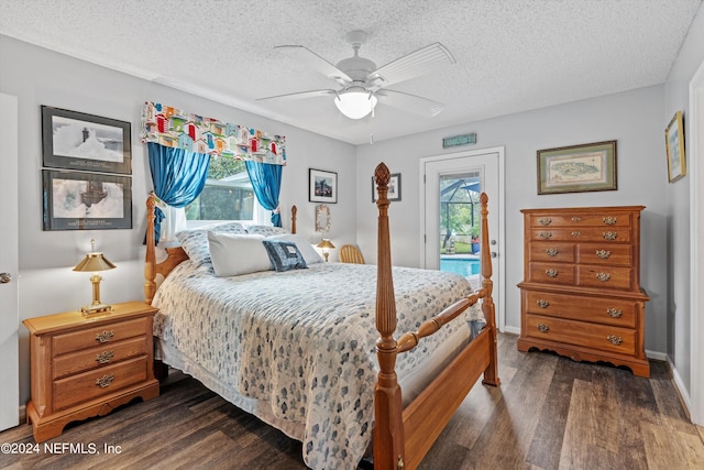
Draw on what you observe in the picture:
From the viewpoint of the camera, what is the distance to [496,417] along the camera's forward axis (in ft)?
7.23

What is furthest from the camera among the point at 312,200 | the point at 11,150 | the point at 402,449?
the point at 312,200

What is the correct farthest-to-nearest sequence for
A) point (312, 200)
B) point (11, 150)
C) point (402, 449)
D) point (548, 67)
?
point (312, 200) → point (548, 67) → point (11, 150) → point (402, 449)

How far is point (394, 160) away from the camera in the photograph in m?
4.84

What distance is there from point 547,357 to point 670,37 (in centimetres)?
261

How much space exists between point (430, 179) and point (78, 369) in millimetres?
3937

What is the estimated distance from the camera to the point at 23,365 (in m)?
2.29

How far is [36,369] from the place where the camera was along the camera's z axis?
2.12 metres

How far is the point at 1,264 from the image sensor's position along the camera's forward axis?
6.91ft

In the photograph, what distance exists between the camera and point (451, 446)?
1929 mm

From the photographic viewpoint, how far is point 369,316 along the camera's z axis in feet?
5.21

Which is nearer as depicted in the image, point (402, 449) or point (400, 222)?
point (402, 449)

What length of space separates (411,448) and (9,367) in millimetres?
2477

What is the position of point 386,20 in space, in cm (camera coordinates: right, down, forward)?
(21, -128, 205)

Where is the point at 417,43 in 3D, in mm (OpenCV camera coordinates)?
(440, -1288, 2324)

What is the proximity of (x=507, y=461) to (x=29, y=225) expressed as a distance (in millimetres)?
3253

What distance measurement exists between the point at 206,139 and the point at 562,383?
368cm

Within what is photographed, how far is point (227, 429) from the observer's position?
6.91ft

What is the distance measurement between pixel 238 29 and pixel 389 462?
8.14 ft

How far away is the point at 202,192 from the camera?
340 cm

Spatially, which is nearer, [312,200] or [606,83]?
[606,83]

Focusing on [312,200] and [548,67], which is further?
[312,200]

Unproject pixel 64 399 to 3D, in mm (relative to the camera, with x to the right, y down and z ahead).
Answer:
(-1753, 999, 2105)
